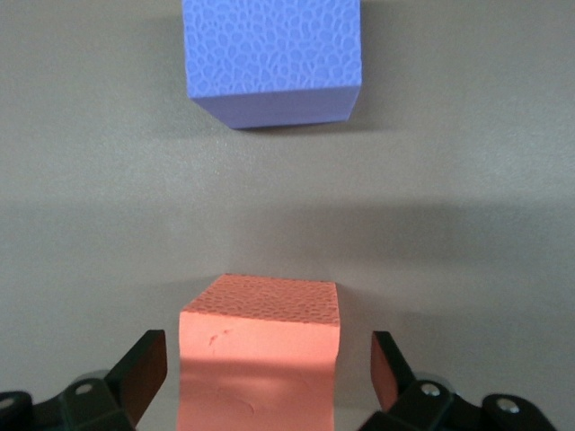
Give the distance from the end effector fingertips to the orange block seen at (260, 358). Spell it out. Four centimetres
